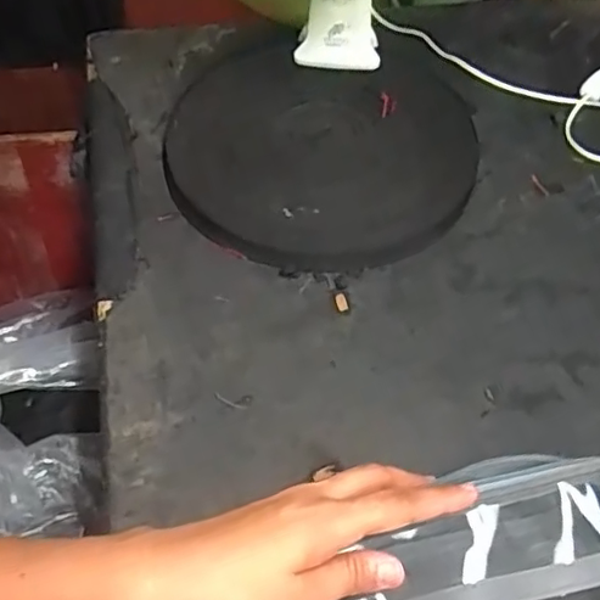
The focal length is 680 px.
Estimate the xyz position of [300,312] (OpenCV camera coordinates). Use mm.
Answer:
(0, 9, 522)

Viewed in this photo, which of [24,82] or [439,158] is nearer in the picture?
[439,158]

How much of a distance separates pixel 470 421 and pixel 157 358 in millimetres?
223

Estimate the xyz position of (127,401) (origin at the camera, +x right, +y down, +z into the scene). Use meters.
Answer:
(-0.118, 0.069, 0.466)

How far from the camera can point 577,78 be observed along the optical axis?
0.714 m

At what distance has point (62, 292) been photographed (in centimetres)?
107.0

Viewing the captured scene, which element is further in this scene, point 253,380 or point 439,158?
point 439,158

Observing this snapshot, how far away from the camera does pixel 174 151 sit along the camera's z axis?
60.2 cm

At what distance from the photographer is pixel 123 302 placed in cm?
51.9

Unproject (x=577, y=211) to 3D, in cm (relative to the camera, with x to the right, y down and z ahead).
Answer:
(24.5, -7.8, 60.1)

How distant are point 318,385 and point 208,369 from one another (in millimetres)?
78

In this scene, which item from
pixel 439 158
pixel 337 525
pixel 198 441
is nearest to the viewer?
pixel 337 525

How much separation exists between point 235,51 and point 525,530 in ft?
1.817

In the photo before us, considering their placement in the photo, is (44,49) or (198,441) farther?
(44,49)

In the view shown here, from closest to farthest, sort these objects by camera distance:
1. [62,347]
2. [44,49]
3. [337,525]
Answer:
1. [337,525]
2. [62,347]
3. [44,49]

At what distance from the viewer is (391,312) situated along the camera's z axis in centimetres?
52.7

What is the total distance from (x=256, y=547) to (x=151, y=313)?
24.9cm

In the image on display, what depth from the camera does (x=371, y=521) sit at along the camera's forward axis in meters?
0.321

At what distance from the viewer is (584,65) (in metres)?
0.725

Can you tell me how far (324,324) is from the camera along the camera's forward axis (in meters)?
0.517

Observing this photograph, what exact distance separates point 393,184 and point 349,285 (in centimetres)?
10.6

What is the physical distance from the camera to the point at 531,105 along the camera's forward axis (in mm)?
693

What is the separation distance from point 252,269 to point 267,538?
0.891 feet
